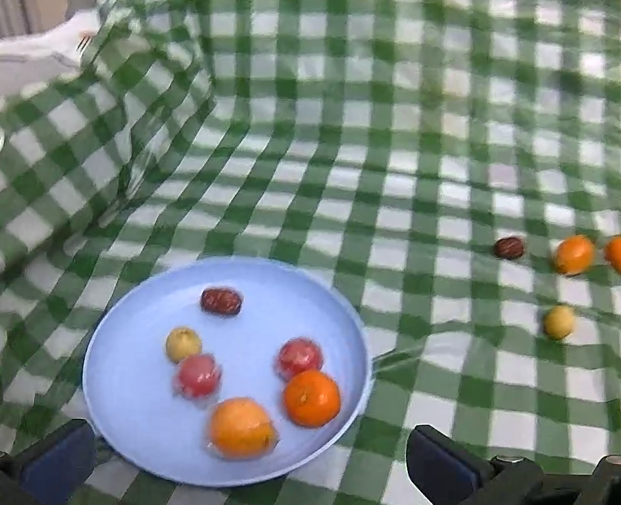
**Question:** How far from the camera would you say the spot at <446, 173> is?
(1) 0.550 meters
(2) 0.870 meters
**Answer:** 1

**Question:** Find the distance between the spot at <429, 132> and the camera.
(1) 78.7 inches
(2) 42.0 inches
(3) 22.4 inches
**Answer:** 3

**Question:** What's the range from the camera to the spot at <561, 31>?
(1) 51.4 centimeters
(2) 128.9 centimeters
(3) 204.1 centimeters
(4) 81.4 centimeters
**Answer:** 1

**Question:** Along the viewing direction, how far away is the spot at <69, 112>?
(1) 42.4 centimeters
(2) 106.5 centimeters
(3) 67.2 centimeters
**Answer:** 1

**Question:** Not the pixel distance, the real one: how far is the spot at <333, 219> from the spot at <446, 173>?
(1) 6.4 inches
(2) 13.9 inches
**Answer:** 1

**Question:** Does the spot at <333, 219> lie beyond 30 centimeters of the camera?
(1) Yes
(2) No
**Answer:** 1

